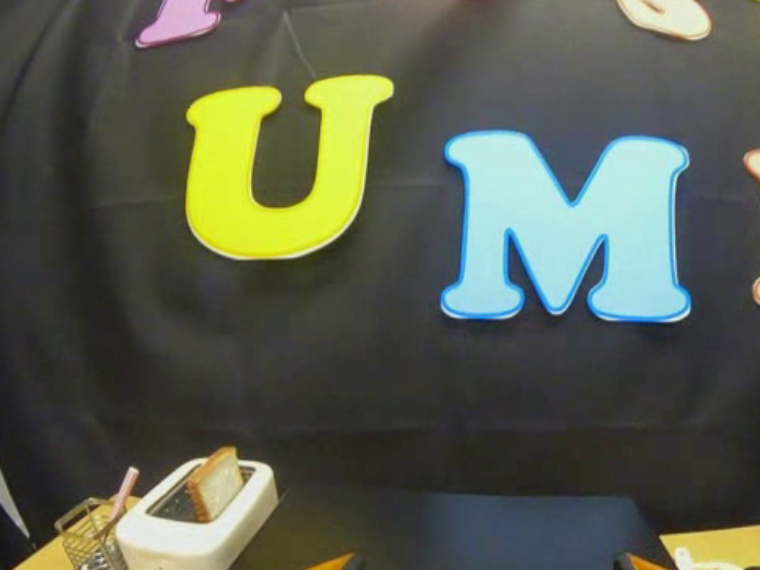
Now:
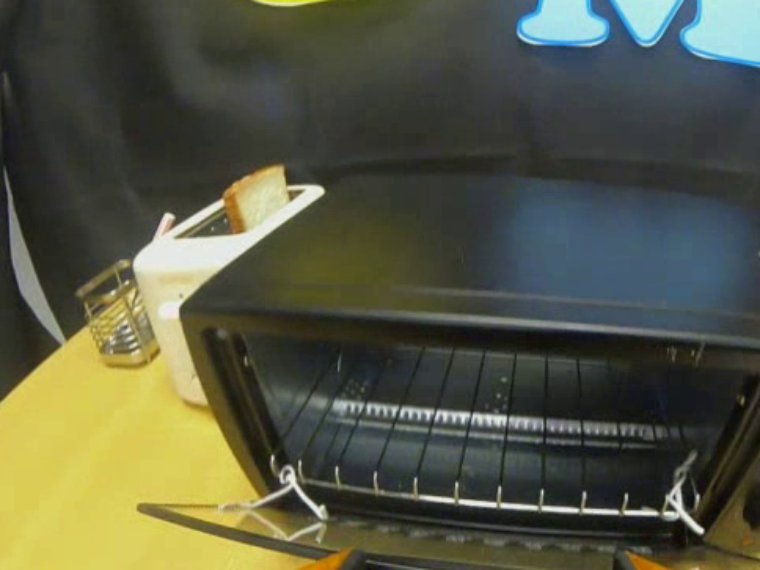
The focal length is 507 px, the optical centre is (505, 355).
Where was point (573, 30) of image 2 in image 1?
[492, 302]
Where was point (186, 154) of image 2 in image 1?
[141, 391]
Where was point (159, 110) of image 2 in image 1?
[116, 340]
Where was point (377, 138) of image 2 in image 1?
[314, 406]
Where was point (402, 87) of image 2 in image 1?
[336, 359]
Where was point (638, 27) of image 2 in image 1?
[550, 294]
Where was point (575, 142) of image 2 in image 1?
[491, 413]
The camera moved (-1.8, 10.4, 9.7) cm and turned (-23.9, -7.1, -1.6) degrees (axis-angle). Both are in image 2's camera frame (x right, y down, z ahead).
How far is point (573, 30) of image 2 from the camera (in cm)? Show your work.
Same point in image 1: (492, 302)
Lens distortion: too large to triangulate
Depth by eye ≈ 47.9 cm
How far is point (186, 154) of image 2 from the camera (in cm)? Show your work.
Same point in image 1: (141, 391)
Lens distortion: too large to triangulate
Depth by eye ≈ 55.0 cm
